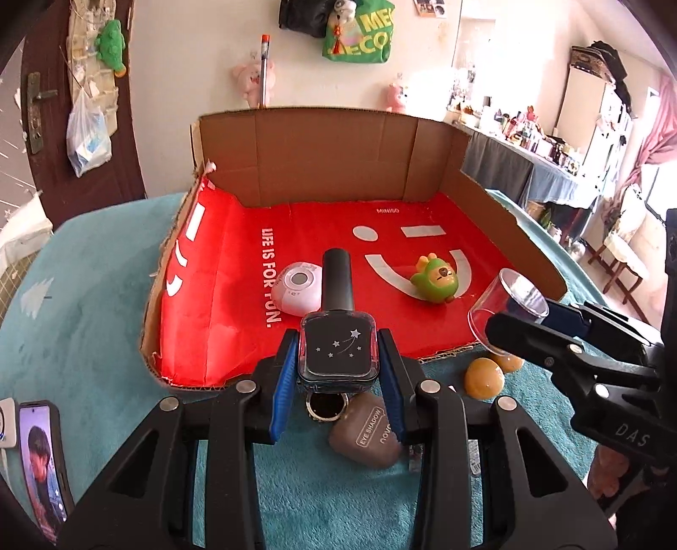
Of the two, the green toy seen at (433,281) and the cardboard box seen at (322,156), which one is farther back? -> The cardboard box
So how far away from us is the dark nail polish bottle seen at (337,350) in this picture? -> 0.11 m
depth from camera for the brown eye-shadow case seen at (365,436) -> 0.14 m
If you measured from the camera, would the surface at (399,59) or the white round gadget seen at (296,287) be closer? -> The white round gadget seen at (296,287)
